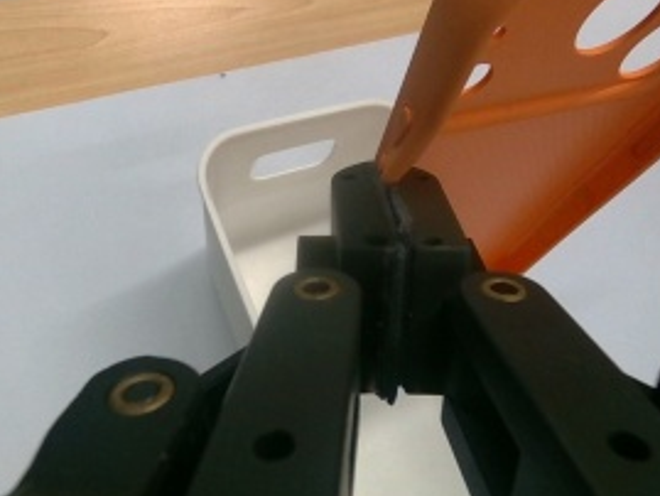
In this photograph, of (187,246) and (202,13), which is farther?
(202,13)

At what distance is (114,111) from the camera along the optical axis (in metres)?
0.30

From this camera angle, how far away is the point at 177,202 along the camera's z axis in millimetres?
287

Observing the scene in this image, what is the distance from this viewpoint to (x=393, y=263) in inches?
3.47

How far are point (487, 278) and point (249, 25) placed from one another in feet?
1.08

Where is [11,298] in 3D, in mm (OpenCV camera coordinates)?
(-149, 24, 251)

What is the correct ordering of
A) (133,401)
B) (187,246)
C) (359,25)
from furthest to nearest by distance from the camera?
(359,25)
(187,246)
(133,401)

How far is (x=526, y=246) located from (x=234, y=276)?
0.356 feet

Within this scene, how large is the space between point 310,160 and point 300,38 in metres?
0.11

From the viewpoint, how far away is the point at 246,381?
0.06 meters

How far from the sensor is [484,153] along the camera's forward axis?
13.5 centimetres

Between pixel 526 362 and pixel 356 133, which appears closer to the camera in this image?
pixel 526 362

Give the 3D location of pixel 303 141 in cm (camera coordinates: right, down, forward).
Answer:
(-1.1, -4.5, 22.7)

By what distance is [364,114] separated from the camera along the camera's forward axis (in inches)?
8.90

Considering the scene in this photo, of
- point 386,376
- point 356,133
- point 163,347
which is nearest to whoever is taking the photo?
point 386,376

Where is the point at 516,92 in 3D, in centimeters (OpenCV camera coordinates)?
(4.1, -3.4, 11.5)

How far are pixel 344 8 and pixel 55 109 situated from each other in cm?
21.0

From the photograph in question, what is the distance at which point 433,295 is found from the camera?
8.7cm

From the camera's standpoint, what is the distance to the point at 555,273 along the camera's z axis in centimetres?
32.5

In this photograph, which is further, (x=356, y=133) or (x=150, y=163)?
(x=150, y=163)

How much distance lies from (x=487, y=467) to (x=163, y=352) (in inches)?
8.32

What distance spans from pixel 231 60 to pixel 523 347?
325mm

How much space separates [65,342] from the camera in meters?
0.25
